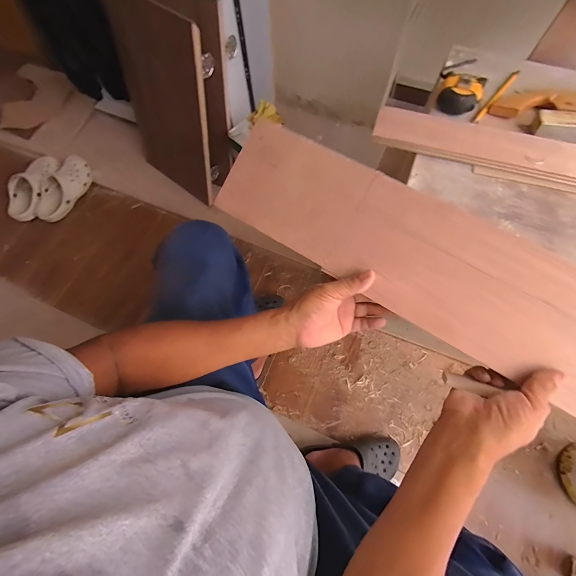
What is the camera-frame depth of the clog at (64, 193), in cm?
106.0
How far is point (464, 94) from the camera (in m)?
0.52
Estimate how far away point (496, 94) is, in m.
0.56
